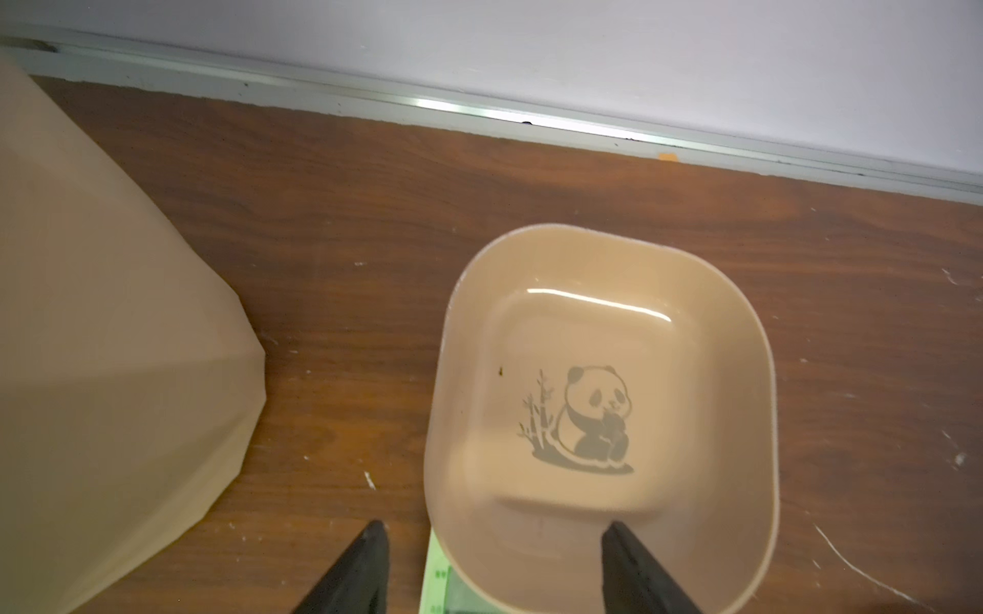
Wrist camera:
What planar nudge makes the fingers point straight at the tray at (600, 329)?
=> 2.2 inches right, then 0.4 inches up
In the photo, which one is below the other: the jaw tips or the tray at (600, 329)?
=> the jaw tips
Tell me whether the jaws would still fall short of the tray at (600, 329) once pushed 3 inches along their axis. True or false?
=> true
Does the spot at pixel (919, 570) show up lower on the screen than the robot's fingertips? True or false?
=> true
